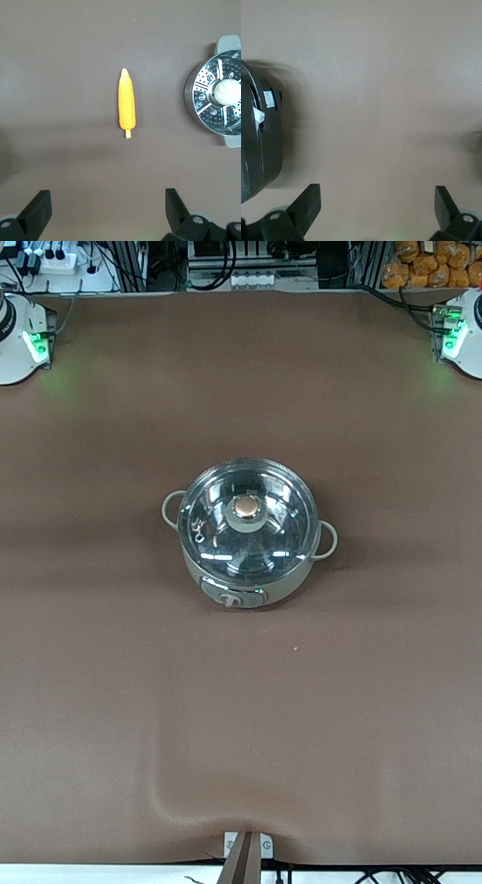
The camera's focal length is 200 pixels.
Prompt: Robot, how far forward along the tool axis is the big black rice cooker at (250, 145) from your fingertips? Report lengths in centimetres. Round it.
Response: 30 cm

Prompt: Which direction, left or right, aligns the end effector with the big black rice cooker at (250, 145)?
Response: Left

